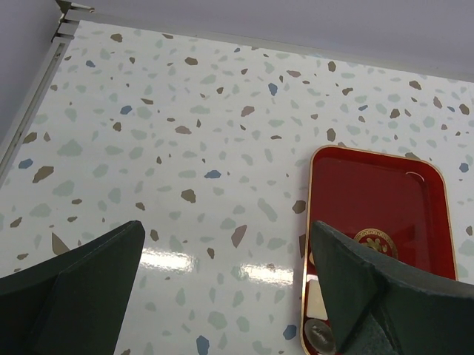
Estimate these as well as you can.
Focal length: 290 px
In image coordinates, the red tray near <384, 200> lies on the following side of the gripper: right.
In image terms, to be aligned with the gripper, the gold emblem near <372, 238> must travel to the left.
